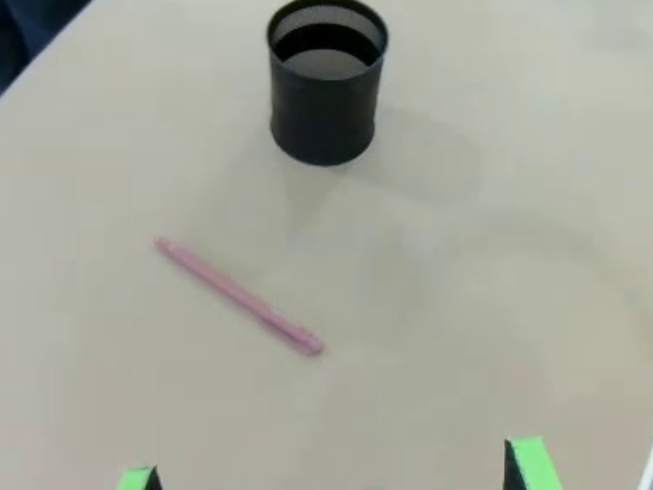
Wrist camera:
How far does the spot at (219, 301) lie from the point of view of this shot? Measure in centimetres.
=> About 42.1 centimetres.
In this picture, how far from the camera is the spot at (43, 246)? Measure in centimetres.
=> I'd estimate 43.5 centimetres.
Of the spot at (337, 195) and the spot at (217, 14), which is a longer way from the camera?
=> The spot at (217, 14) is the farther one.
